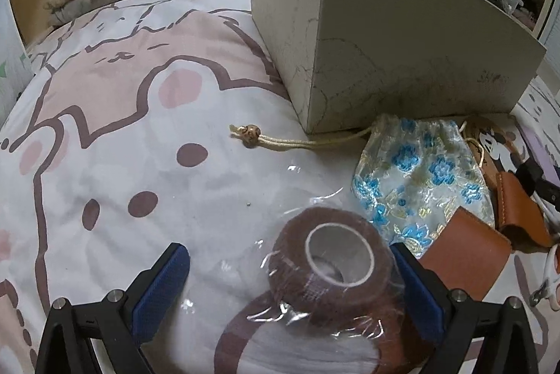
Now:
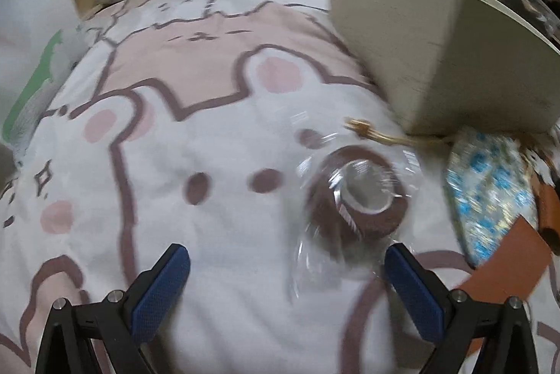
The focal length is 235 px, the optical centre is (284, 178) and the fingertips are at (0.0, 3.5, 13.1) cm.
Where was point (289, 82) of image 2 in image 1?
[187, 94]
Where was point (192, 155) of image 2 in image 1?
[88, 182]
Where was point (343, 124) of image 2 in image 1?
[230, 133]
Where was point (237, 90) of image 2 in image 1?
[136, 110]
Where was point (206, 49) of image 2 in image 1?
[124, 68]
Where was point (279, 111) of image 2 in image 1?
[169, 127]
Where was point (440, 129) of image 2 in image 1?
[354, 122]
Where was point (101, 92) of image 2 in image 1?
[35, 123]
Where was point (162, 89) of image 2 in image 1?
[76, 117]
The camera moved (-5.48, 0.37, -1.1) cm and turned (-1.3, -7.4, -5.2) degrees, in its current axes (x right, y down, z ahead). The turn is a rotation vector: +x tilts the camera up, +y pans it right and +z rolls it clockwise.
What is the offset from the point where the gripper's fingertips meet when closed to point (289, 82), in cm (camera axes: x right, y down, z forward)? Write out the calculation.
Same point in image 1: (187, 94)
Lens distortion: too large to triangulate
Depth by eye ≈ 18.9 cm
Right of the camera ≈ 0.4 cm
Down from the camera ≈ -8.3 cm
Offset = (right, down, depth) - fingertips = (0.4, -8.3, 18.9) - (0.0, 3.5, 13.1) = (0.4, -11.8, 5.8) cm
Is that point where the fingertips would close? no
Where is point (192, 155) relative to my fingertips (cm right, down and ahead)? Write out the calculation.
Same point in image 1: (88, 182)
Lens distortion: too large to triangulate
Depth by eye ≈ 14.4 cm
Right of the camera ≈ -6.0 cm
Down from the camera ≈ -1.5 cm
Offset = (right, down, depth) - fingertips = (-6.0, -1.5, 14.4) - (0.0, 3.5, 13.1) = (-6.0, -5.0, 1.3) cm
Is that point where the fingertips would close? no
